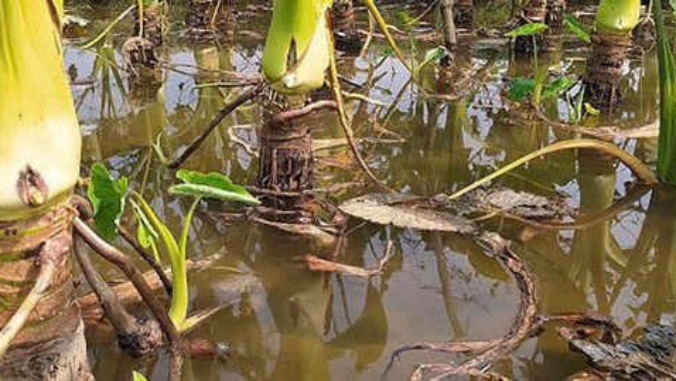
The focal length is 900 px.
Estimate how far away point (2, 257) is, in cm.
97.7
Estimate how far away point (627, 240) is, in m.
1.583
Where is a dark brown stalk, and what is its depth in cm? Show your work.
Position in the image: (135, 281)
Opposite edges: (79, 220), (181, 357)
Apparent size = √((181 − 79)² + (357 − 220)²) = 171 px
Physical size ≈ 20.8 cm
Depth = focal length × physical size ÷ apparent size = 900 × 20.8 ÷ 171 = 109.5 cm
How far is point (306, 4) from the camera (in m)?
1.601
